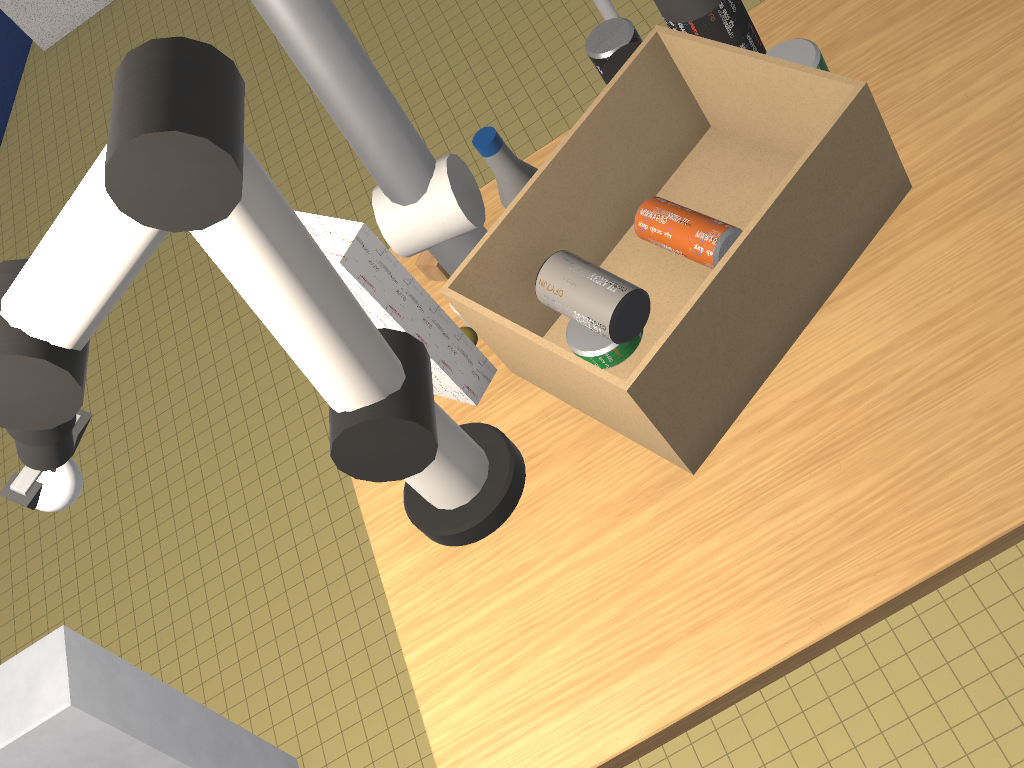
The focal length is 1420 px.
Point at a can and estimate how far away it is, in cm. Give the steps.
Position in the image: (592, 297)
Edge pixels: (539, 269), (645, 324)
Size in pixels = √((645 − 539)² + (324 − 269)²) = 119 px
Real size ≈ 13.4 cm
Distance = focal length × real size ÷ size in pixels = 1420 × 13.4 ÷ 119 = 159.9 cm
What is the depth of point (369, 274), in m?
1.509
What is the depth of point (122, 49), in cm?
442.3
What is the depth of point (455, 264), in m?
1.671
